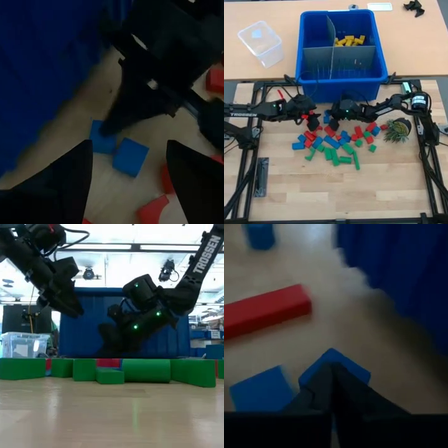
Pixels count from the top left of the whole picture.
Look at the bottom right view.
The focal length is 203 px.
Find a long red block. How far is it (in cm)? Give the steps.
Pixel: (260, 312)
Edges: (254, 296), (263, 329)
Size in the image = √((263 − 254)² + (329 − 296)²) = 34 px
Actual size ≈ 2.9 cm
Distance = focal length × actual size / size in the image = 203 × 2.9 / 34 = 17.3 cm
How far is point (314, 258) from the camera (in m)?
0.235
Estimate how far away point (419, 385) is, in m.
0.131
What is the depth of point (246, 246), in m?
0.262
